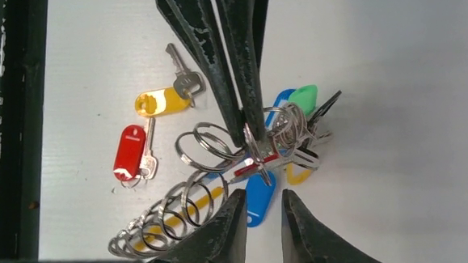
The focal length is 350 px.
To stack the red tag near [132, 141] on top of the blue tag near [258, 191], which way across the picture must the red tag near [132, 141] be moved, left or right?
Answer: right
If the image were rotated by 180 degrees, would the blue tag near [258, 191] lie to the right or left of the red tag near [132, 141]?
Answer: left
